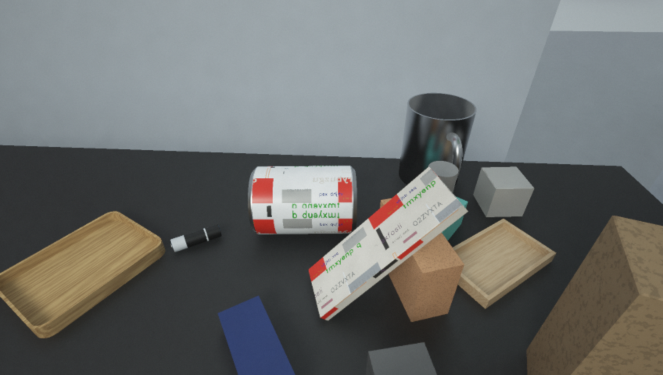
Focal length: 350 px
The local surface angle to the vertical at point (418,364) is 90 degrees.
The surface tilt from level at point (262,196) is 45 degrees.
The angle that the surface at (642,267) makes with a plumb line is 90 degrees.
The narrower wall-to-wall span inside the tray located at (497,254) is 5 centimeters.
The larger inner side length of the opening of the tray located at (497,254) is 10 centimeters.
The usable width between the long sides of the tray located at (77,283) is 9 centimeters.
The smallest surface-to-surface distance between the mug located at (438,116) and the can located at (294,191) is 9 centimeters.
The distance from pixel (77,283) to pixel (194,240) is 11 centimeters.
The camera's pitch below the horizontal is 37 degrees.
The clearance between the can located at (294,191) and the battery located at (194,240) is 4 centimeters.
